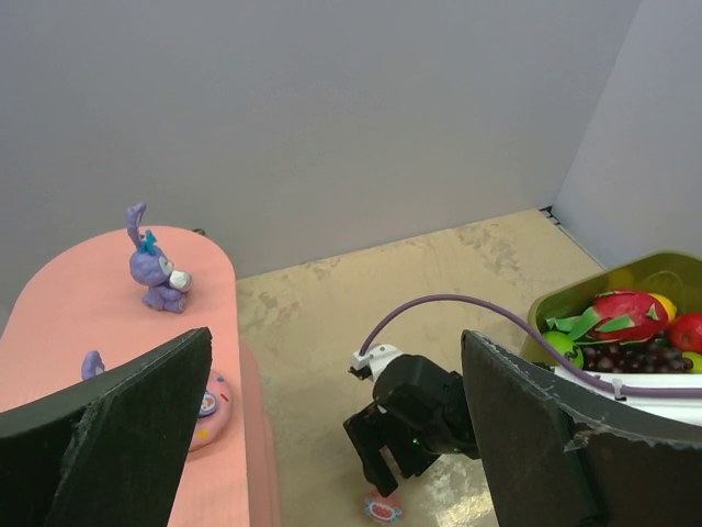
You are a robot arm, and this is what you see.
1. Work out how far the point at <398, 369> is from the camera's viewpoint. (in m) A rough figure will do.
0.43 m
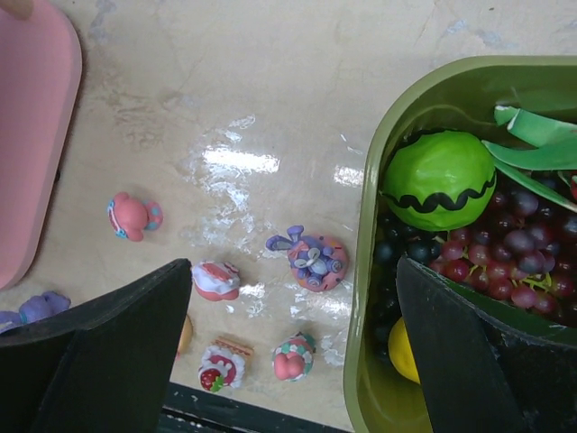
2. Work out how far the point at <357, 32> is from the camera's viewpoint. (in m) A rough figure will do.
0.39 m
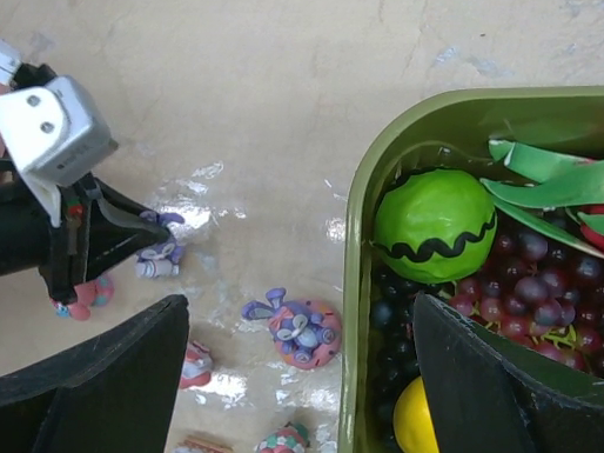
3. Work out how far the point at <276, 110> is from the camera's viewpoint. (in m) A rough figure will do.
0.45 m
